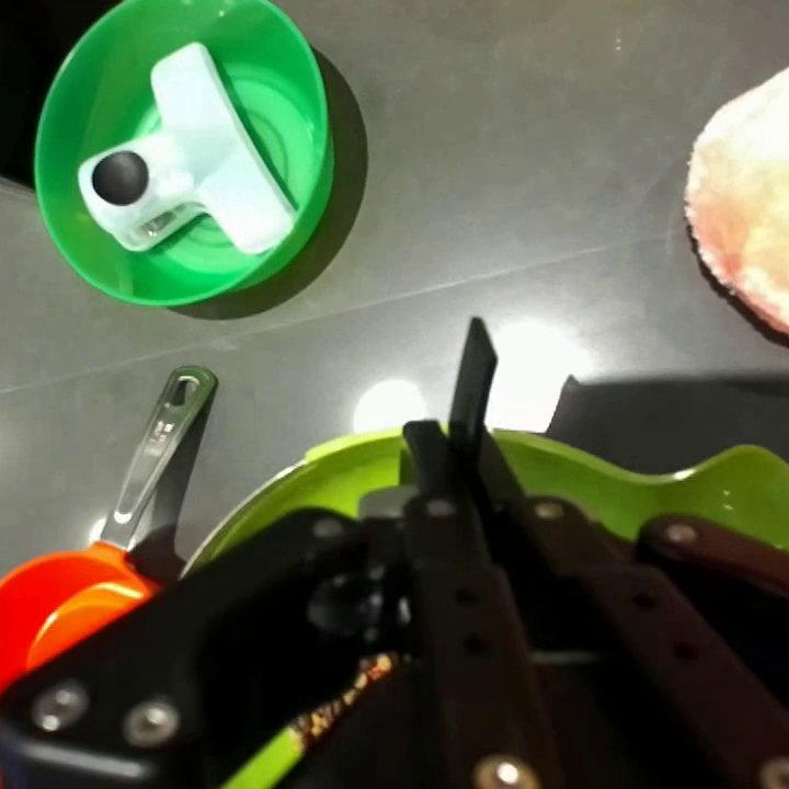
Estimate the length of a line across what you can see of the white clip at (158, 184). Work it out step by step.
Actual span ≈ 6.8 cm
Edge pixels: (95, 219), (249, 135)
Span in the image = √((249 - 95)² + (219 - 135)²) = 175 px
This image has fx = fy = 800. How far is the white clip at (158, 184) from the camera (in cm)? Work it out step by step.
Distance = focal length · actual span / span in the image = 800 · 6.8 / 175 = 31.1 cm
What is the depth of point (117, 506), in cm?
32.5
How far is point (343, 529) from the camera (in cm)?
11.9
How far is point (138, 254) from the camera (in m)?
0.339
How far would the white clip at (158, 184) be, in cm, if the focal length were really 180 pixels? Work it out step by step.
Distance = focal length · actual span / span in the image = 180 · 6.8 / 175 = 7.0 cm
